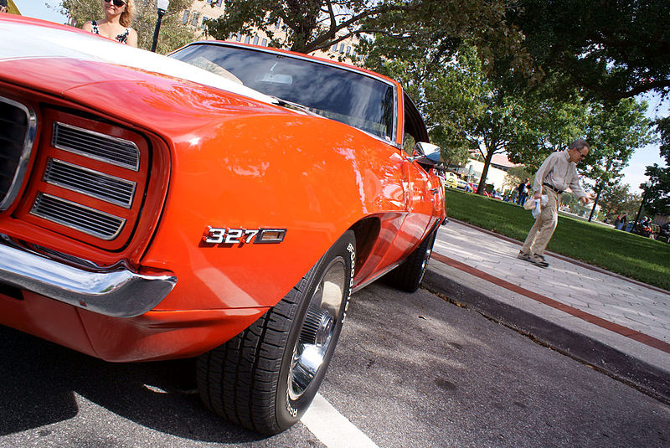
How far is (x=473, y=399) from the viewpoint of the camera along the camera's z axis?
2.48m

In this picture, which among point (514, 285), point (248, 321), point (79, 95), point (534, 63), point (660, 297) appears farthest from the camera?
point (534, 63)

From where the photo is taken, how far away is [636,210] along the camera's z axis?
76812 millimetres

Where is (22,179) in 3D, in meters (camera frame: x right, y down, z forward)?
(-0.80, -0.11, 1.28)

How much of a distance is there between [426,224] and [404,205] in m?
1.06

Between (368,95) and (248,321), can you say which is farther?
(368,95)

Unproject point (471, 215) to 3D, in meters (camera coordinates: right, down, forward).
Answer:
(3.47, -0.21, 12.78)

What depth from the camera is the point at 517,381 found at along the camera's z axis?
9.44 feet

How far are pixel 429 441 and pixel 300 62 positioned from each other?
215 centimetres

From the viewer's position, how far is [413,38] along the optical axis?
1212 centimetres

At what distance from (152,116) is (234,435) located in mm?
1128

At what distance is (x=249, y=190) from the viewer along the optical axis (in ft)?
4.25

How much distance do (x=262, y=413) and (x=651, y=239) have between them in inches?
1149

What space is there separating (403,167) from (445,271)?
8.75ft

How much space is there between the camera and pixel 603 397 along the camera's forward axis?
2.99 metres

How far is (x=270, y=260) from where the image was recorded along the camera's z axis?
1.42 meters

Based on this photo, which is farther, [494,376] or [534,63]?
[534,63]

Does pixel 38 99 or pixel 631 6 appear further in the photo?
pixel 631 6

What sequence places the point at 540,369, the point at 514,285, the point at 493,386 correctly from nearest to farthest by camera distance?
the point at 493,386 → the point at 540,369 → the point at 514,285

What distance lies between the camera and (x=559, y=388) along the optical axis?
116 inches

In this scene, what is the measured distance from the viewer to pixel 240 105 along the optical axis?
1.51 meters

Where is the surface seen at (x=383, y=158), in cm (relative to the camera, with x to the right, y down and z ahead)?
(22, -30, 227)

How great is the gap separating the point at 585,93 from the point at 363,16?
8.84m
